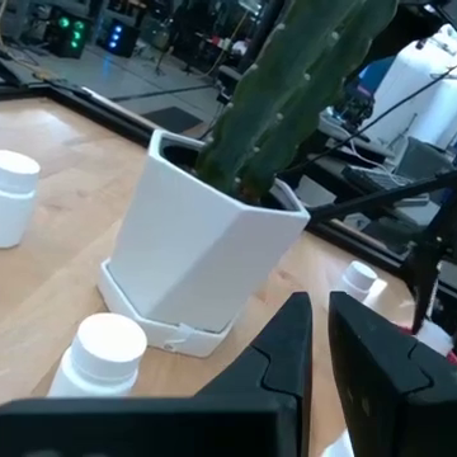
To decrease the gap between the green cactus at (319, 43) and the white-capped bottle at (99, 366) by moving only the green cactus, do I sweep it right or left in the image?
left
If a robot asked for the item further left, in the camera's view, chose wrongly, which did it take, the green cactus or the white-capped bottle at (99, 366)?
the green cactus
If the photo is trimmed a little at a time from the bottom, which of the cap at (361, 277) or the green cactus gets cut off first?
the cap
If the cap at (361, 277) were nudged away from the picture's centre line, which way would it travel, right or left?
right
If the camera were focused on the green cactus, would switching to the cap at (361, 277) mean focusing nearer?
no
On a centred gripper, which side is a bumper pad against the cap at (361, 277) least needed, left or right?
left
